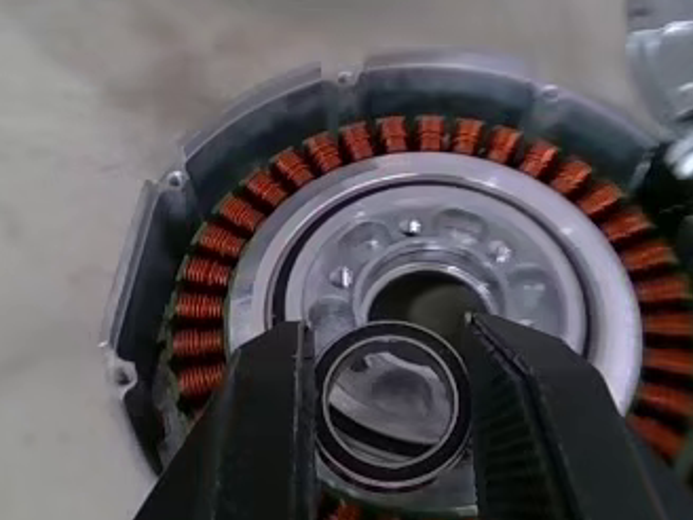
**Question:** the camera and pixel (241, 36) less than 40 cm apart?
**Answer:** Yes

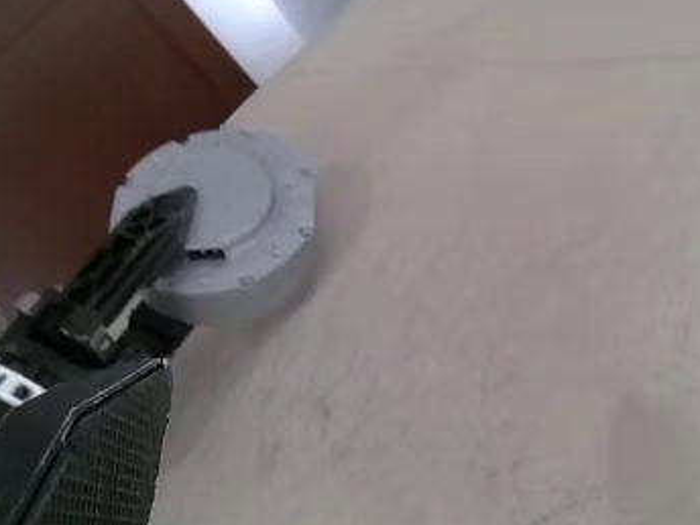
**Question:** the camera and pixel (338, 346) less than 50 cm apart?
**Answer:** Yes

